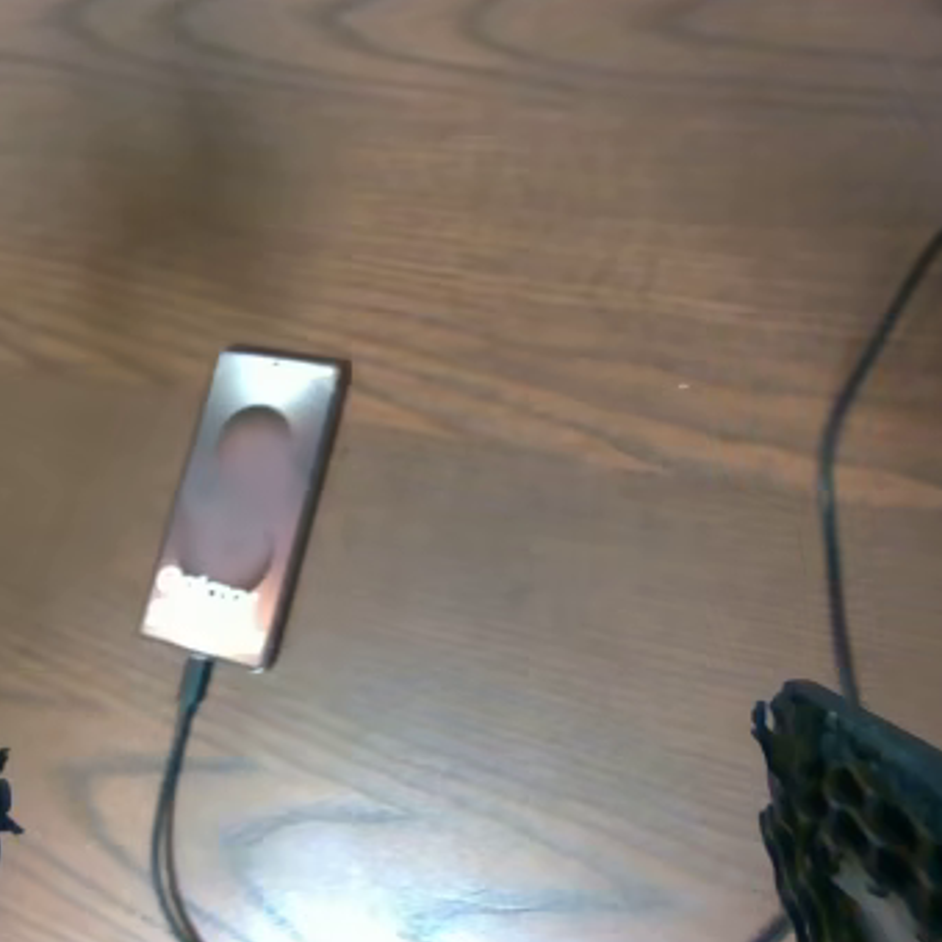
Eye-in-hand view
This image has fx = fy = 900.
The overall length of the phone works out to 16.2 cm.
